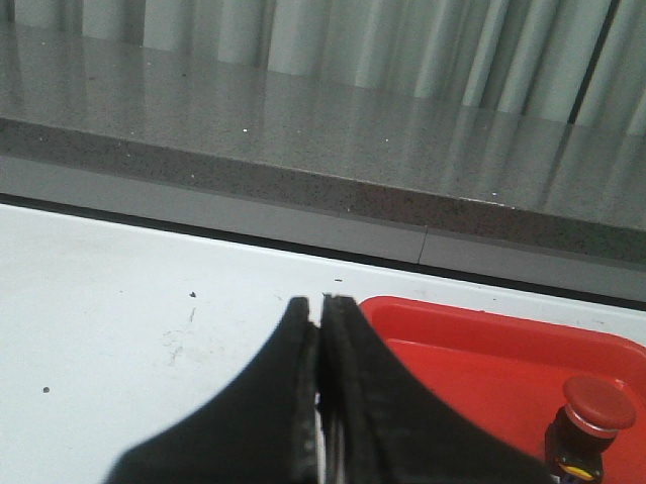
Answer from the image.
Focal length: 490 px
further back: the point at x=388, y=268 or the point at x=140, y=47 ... The point at x=140, y=47.
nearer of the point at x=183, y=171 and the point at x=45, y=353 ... The point at x=45, y=353.
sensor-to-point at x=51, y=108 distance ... 22 inches.
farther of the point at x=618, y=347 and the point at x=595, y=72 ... The point at x=595, y=72.
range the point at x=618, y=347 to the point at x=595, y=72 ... 33 inches.
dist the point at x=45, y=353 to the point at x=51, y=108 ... 13 inches.
